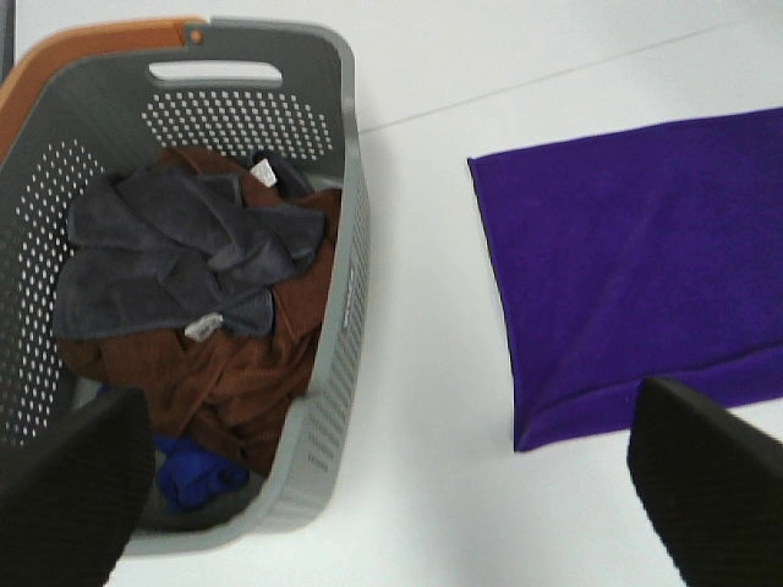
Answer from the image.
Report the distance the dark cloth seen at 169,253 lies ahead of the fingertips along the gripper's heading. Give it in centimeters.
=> 38.4 centimeters
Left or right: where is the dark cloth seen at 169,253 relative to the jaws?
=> left
